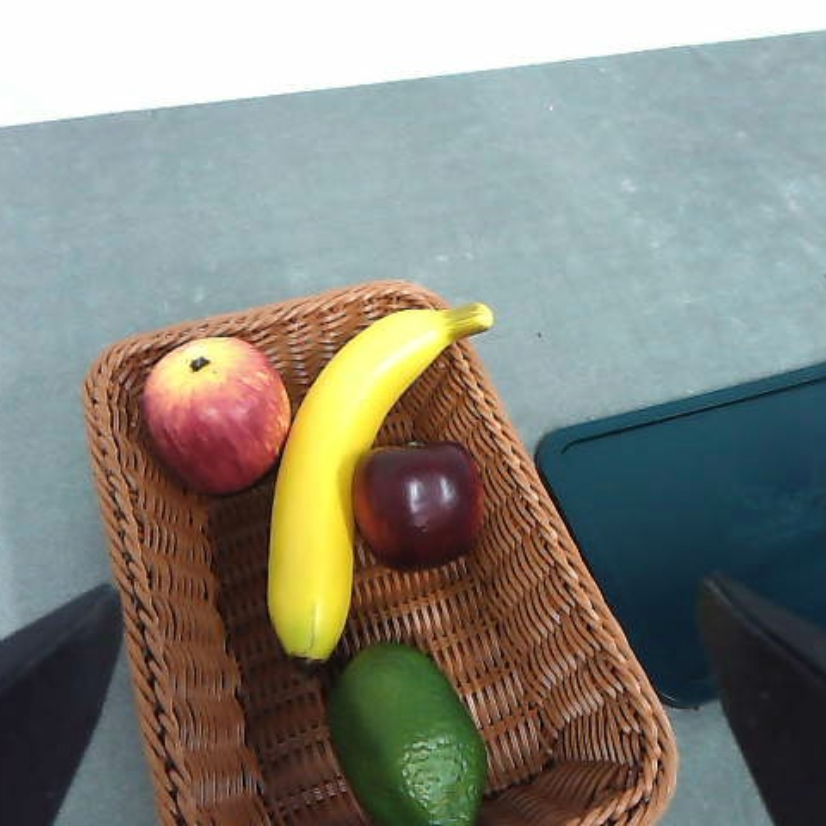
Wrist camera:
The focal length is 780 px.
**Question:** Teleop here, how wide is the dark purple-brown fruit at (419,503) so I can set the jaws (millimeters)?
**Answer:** 62 mm.

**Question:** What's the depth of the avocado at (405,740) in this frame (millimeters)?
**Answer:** 307 mm.

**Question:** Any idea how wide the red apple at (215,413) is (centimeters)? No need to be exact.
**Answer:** 7 cm.

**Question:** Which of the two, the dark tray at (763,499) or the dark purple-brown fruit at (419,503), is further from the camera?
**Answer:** The dark tray.

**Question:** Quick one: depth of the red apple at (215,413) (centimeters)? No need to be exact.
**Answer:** 37 cm.

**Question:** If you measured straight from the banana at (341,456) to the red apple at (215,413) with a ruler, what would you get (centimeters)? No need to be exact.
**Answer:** 6 cm.

